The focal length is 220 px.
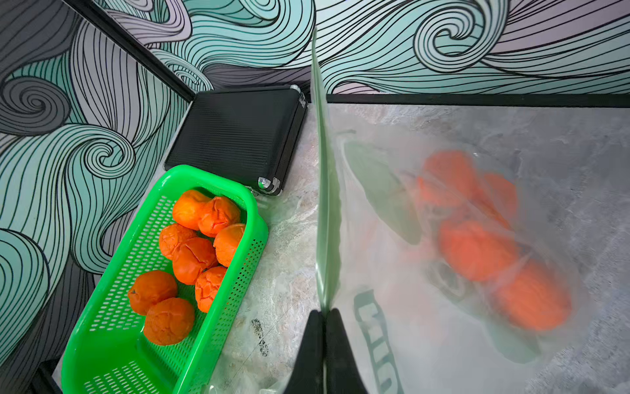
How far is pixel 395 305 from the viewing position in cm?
30.3

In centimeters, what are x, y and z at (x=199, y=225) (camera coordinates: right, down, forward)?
(-20.8, 4.7, 37.9)

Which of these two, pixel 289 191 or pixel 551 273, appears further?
pixel 289 191

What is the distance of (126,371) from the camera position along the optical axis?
0.380 m

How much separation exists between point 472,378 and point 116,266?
1.800 ft

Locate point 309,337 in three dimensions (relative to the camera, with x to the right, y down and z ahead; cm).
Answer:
(-0.3, 4.6, 7.7)

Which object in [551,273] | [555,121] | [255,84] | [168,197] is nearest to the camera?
[551,273]

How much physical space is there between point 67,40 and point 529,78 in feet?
2.747

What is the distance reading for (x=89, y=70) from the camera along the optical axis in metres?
0.480

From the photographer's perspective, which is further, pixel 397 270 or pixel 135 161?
pixel 135 161

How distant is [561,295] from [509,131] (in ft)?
0.701

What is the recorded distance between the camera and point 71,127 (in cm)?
47.2

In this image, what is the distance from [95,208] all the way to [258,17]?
21.94 inches

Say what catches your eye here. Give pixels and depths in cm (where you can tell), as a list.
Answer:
- zip-top bag (392, 211)
- green basket (259, 221): 35.0 cm

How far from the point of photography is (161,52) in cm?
53.0

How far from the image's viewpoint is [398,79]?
39.9 centimetres

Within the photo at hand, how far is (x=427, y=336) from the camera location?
280 millimetres

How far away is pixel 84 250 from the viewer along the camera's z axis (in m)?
0.527
